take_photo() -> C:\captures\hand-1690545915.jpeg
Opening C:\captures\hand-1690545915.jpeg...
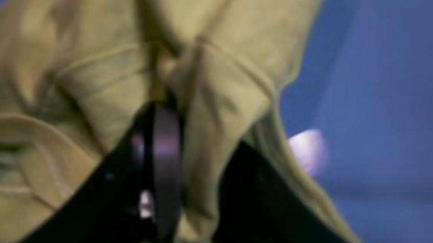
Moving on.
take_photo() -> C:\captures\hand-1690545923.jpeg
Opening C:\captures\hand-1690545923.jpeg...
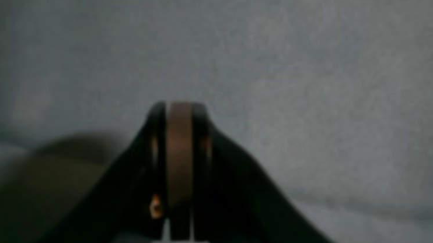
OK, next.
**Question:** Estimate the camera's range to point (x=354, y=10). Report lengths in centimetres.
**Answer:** Its depth is about 17.0 centimetres.

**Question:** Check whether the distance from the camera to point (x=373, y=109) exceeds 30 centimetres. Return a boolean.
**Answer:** false

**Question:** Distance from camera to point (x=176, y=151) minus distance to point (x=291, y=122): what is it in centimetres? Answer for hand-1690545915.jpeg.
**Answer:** Approximately -5.7 centimetres.

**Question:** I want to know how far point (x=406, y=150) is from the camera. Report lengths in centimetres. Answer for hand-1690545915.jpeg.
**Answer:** I'd say 13.5 centimetres.

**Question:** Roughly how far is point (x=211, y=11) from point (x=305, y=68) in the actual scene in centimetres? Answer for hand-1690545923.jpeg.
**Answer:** Approximately 5.4 centimetres.

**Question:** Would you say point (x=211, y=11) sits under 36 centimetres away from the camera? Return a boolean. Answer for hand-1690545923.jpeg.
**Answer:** true

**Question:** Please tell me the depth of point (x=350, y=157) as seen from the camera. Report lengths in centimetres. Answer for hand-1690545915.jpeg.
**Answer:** The camera is 14.0 centimetres from point (x=350, y=157).

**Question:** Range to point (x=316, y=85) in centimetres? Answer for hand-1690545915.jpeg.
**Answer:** 14.3 centimetres or so.

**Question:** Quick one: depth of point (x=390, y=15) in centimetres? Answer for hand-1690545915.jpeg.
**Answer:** Roughly 13.6 centimetres.

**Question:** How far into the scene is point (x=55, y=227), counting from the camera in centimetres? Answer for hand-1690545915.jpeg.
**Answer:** Around 6.1 centimetres.

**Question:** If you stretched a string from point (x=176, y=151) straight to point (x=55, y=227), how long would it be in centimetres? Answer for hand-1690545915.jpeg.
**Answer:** They're about 3.7 centimetres apart.

